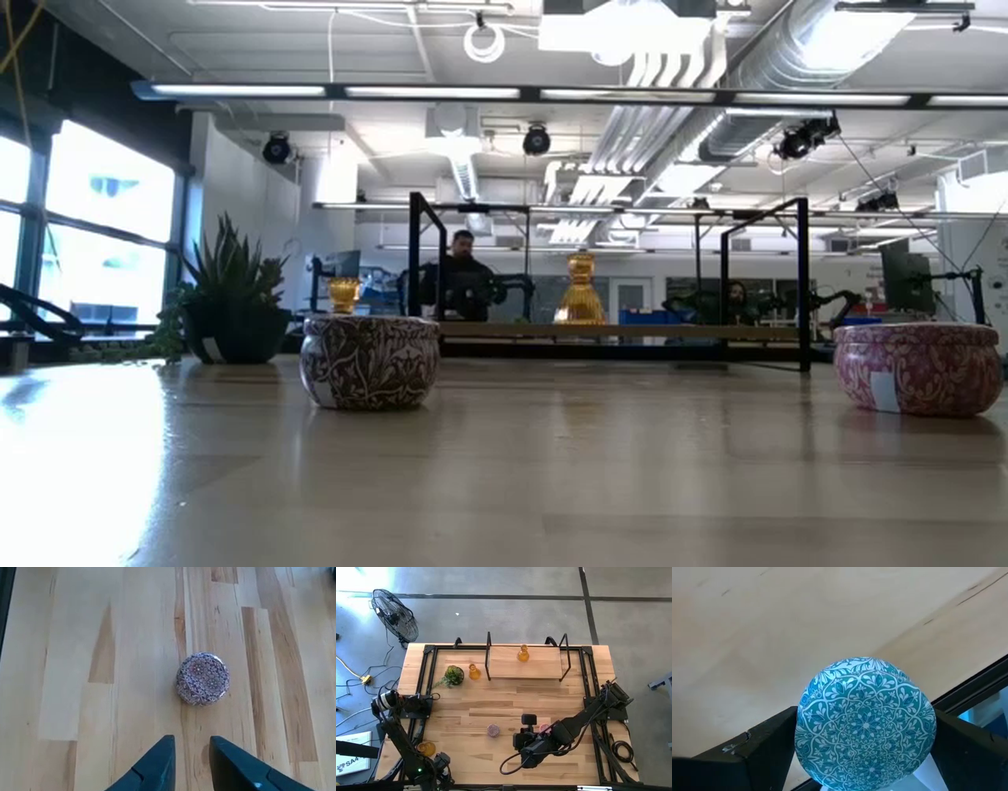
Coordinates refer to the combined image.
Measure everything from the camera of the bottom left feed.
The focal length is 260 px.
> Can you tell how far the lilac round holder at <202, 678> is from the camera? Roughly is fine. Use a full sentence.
From the viewpoint of this photo, the lilac round holder at <202, 678> is 31 centimetres away.
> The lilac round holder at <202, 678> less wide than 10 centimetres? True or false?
true
